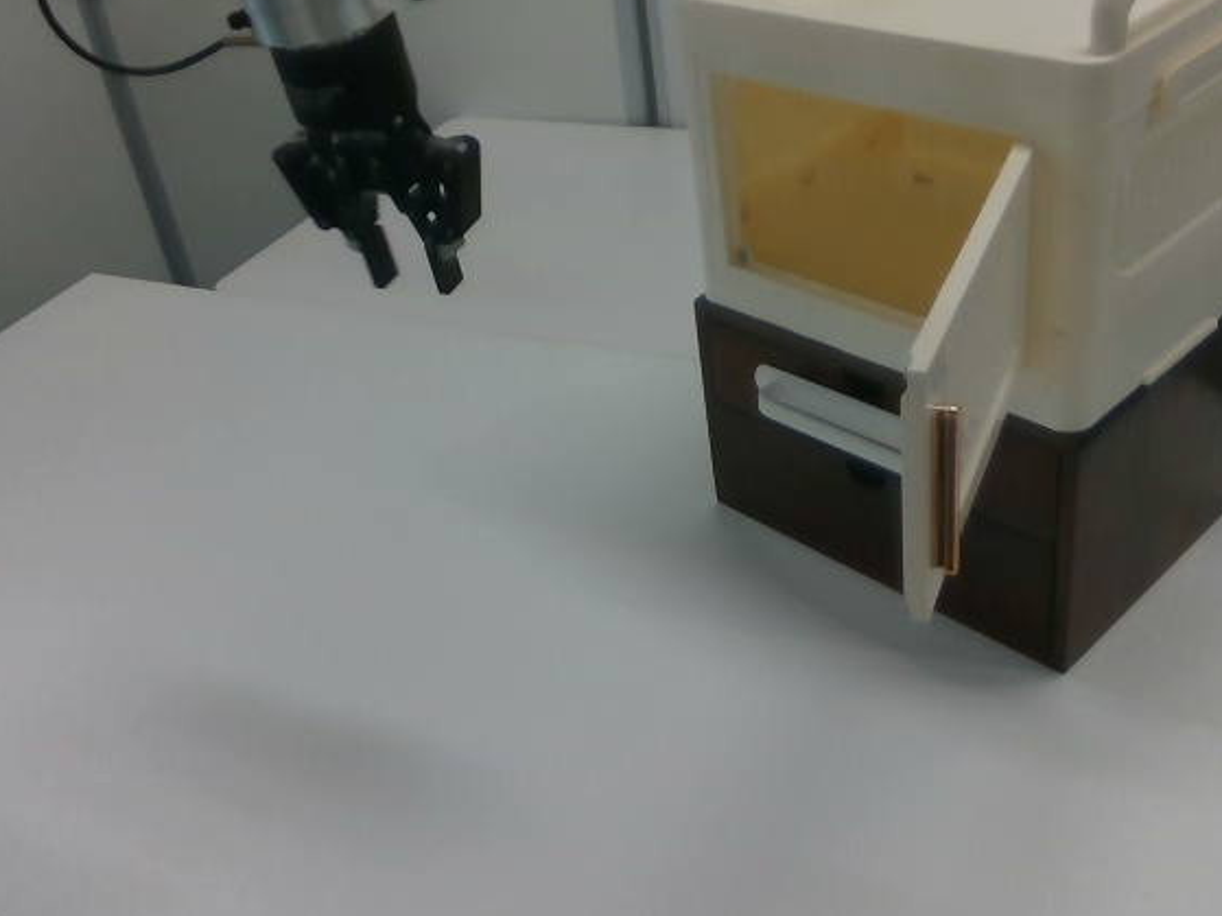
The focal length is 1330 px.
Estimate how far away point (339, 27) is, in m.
0.725
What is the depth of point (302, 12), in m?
0.716
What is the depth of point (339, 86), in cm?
74.8
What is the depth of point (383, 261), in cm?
87.1
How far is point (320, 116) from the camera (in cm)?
76.2
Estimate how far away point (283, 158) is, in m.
0.830
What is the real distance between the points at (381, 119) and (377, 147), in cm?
3.1
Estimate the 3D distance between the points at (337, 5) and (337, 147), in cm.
10.8
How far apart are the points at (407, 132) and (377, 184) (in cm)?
4.8
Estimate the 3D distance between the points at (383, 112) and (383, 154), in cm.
3.3
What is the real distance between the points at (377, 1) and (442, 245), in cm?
15.9
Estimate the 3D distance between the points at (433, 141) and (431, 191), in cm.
4.2
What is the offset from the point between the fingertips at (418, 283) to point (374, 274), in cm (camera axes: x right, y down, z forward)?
-2.8, -0.5, -0.3
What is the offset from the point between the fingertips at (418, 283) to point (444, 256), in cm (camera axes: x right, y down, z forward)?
2.2, -1.3, -3.4
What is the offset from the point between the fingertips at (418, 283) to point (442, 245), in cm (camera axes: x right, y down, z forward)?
2.1, -1.9, -4.0
